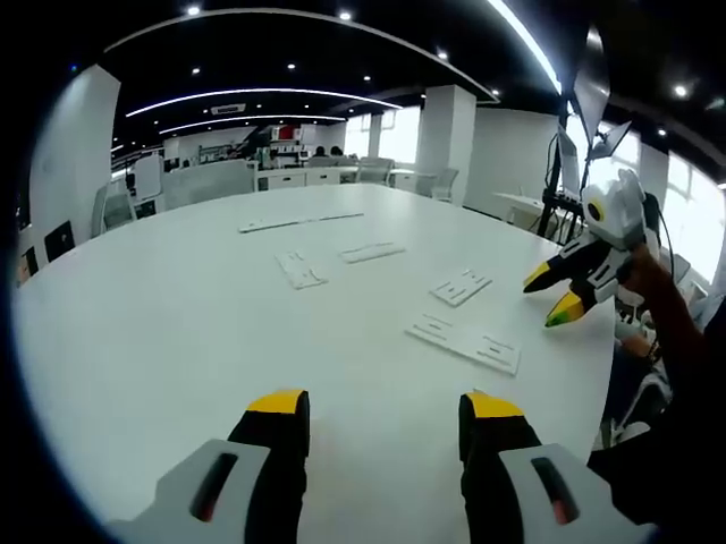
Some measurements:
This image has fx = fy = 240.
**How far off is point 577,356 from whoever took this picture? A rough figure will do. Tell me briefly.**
It's roughly 177 mm from the lens.

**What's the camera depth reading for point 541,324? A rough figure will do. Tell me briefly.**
It's about 226 mm away.

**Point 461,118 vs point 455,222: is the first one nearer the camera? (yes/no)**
no

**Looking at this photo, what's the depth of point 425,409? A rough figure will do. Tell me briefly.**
139 mm.

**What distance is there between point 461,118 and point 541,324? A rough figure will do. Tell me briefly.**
I'd say 4458 mm.

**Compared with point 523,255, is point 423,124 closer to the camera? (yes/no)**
no

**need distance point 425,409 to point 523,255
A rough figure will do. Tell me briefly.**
Approximately 420 mm.

